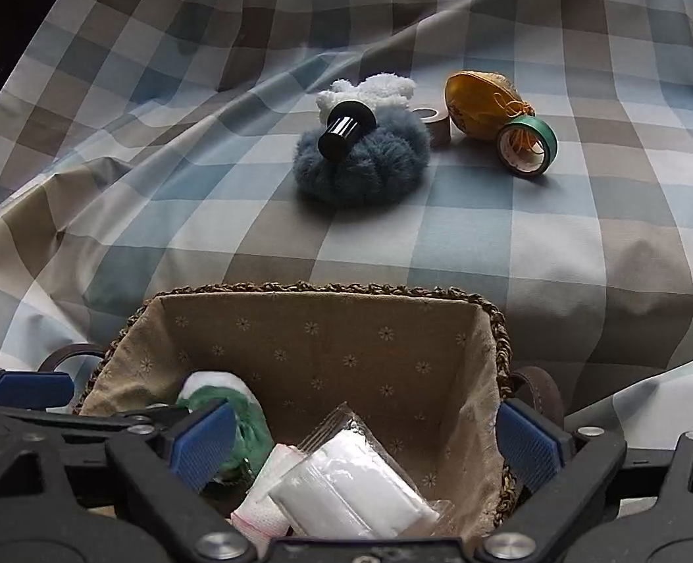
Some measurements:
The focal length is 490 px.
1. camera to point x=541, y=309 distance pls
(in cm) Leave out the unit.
27.6
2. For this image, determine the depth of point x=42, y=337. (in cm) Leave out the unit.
28.7
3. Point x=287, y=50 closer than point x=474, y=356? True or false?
false
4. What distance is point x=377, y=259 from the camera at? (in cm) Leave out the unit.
31.6
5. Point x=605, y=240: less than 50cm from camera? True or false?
true
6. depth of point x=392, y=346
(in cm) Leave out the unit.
29.2
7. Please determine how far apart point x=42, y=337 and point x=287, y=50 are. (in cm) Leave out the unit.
53.5
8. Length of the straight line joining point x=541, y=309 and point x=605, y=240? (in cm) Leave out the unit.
7.0
